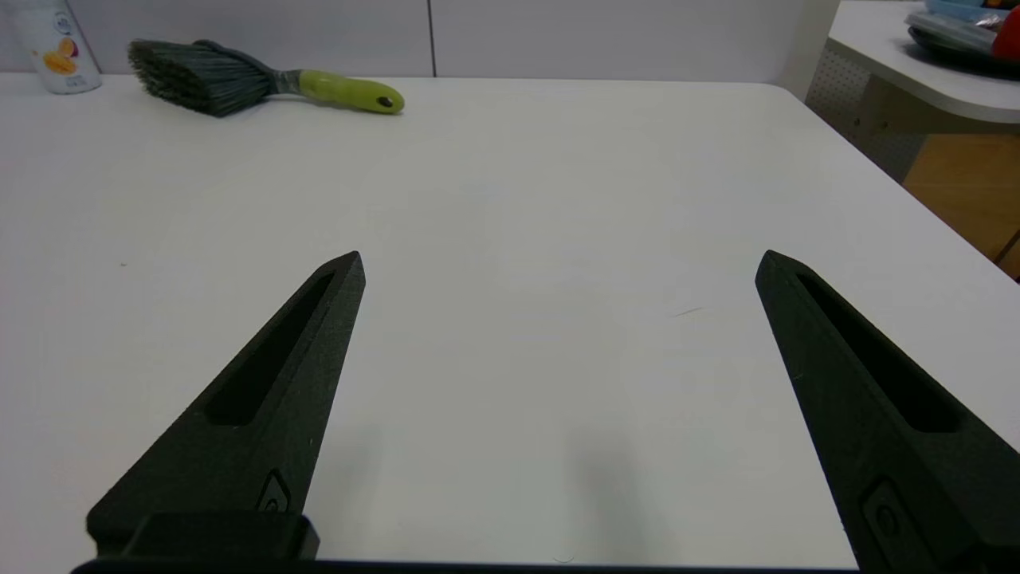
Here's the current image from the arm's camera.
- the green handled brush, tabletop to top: 5 cm.
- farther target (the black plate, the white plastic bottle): The black plate.
